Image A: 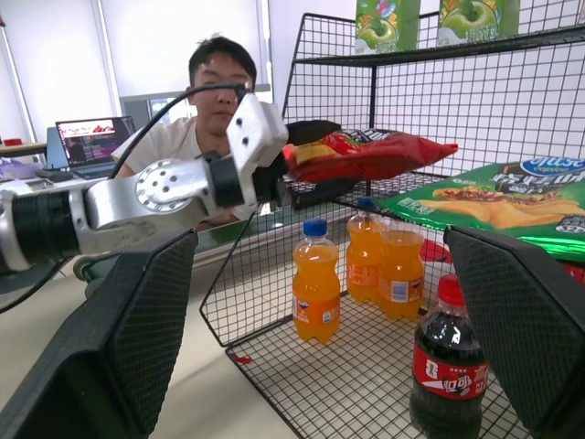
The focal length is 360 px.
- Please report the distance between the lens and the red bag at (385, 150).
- Roughly 370 millimetres.
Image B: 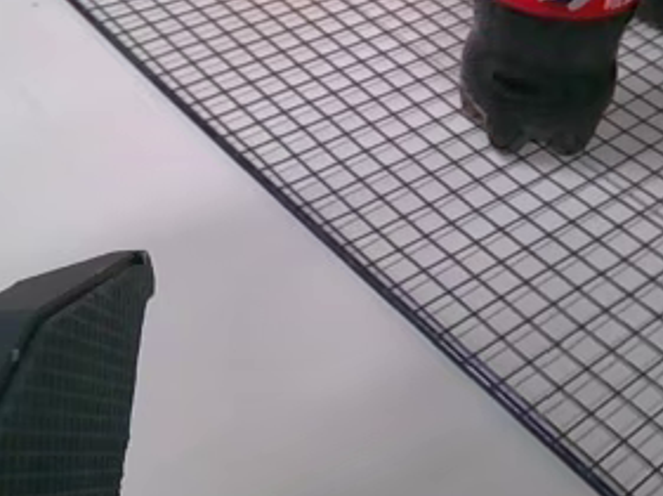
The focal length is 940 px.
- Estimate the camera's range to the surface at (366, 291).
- Its depth is about 304 millimetres.
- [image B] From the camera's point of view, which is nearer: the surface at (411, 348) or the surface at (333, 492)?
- The surface at (333, 492).
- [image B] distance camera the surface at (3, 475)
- It's 68 millimetres away.
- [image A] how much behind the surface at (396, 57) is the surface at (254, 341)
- By about 81 millimetres.
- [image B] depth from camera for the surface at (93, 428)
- It's roughly 85 millimetres from the lens.
